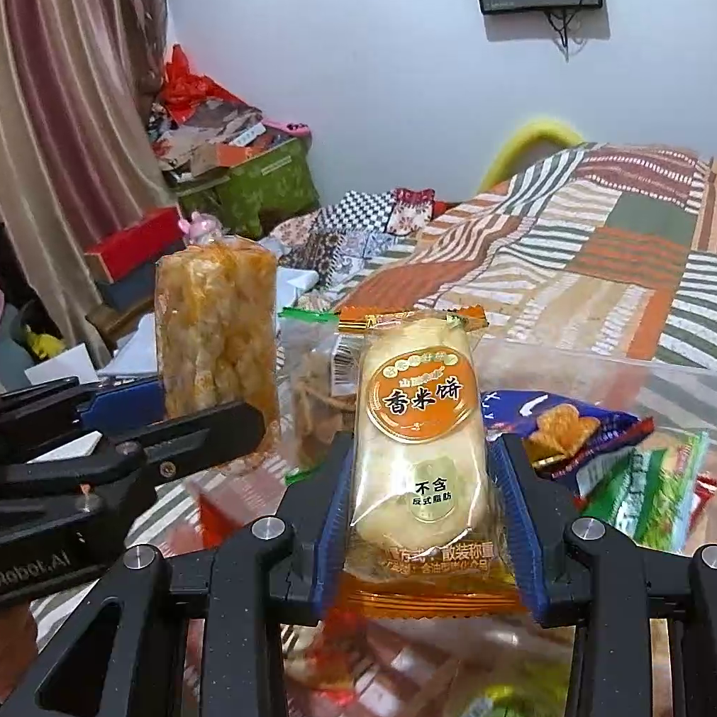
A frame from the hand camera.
> In the photo, is the green packet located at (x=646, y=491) further right or further left than the orange label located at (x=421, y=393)?
right
> Is the orange label narrow enough to go between the gripper's fingers at their full opening of 7 centimetres? (Y/N)
Y
